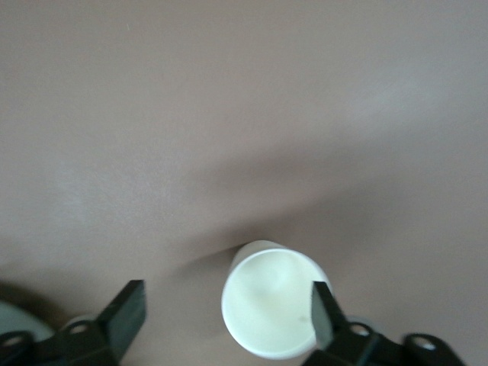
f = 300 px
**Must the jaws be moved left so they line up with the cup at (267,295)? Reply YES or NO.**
NO

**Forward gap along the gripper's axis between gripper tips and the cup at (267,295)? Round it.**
Still 4 inches.

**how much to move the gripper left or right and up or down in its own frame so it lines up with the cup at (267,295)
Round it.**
The gripper should go 1 inch right and 2 inches down.

